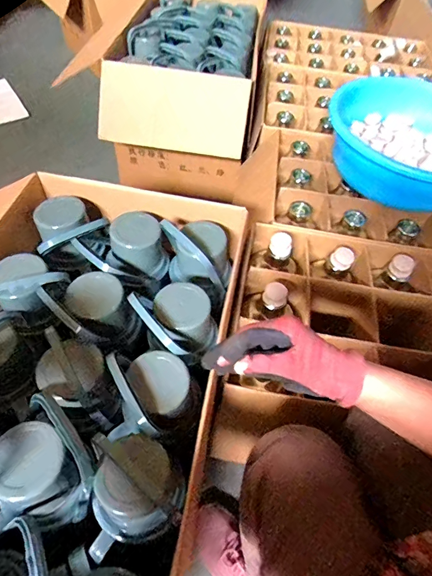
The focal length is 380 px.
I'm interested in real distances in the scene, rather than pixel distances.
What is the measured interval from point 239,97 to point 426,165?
476mm

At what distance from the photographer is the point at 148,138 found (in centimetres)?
107.5

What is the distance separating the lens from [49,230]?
68.4 centimetres

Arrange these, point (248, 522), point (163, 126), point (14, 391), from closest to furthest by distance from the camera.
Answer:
point (248, 522)
point (14, 391)
point (163, 126)

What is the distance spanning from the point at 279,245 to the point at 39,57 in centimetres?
160.7

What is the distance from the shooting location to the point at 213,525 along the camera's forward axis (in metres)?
0.71

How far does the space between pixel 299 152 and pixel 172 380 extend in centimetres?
69.3

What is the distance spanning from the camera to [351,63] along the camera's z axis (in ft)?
3.94

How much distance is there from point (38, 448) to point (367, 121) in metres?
0.95

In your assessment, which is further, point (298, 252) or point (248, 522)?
point (298, 252)

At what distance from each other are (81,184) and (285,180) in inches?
18.32

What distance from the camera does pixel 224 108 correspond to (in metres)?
0.98

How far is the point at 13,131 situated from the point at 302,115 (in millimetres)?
1041

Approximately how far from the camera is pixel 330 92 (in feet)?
3.54

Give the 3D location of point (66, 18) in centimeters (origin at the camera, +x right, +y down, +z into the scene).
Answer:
(-61.4, -110.6, 156.2)

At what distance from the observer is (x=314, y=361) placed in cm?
35.3

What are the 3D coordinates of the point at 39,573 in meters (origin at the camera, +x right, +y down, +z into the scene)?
(-0.180, 0.292, 0.389)

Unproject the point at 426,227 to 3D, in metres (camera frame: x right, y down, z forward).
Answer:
(0.457, -0.132, 0.825)

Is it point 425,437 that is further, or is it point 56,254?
point 56,254

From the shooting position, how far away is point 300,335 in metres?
0.36

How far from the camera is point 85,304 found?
0.59m

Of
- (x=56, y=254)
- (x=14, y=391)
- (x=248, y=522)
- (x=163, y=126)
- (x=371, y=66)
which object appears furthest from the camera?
(x=371, y=66)

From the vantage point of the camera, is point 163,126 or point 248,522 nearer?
point 248,522
